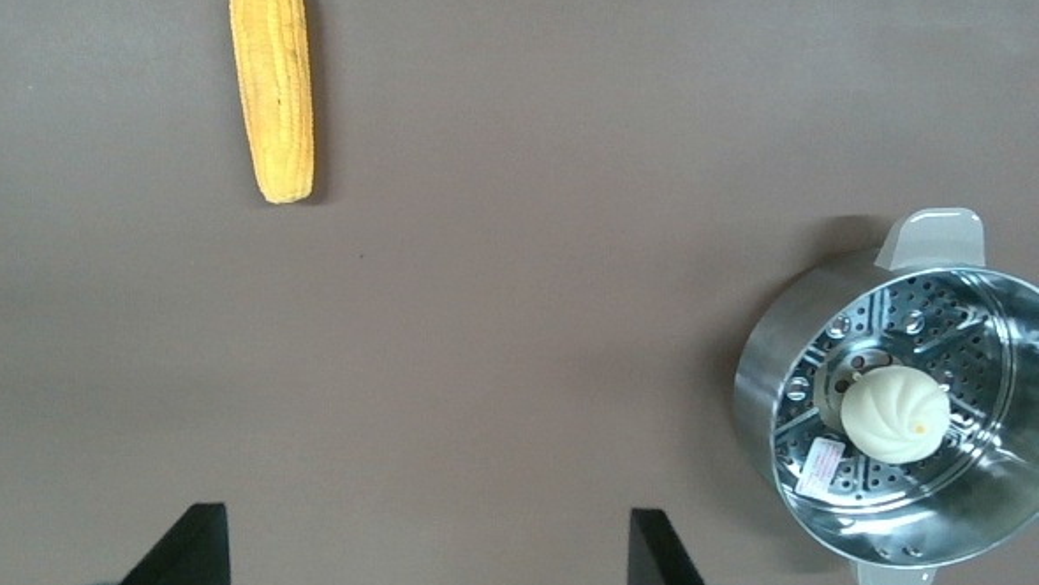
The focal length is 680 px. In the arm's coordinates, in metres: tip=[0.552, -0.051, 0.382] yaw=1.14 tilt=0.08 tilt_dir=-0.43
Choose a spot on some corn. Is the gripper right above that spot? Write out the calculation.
Corn: at (266, 4)
Going straight down, the gripper lands at: (460, 255)
Offset right in the image ≈ -0.126 m
Offset up in the image ≈ 0.183 m
Image right, in the arm's axes = (cos(yaw), sin(yaw)) = (cos(1.14), sin(1.14)) = (0.418, 0.909)
Image up, in the arm's axes = (-sin(yaw), cos(yaw)) = (-0.909, 0.418)
Move = offset right × image right + offset up × image up = -0.126 × (0.418, 0.909) + 0.183 × (-0.909, 0.418) = (-0.219, -0.038) m
New position = tip + move = (0.552, -0.051) + (-0.219, -0.038) = (0.333, -0.089) m
Length of the move = √((-0.219)² + (-0.038)²) = 0.222 m
Lined up (within 0.02 m)? 0.222 ≥ 0.02, so no
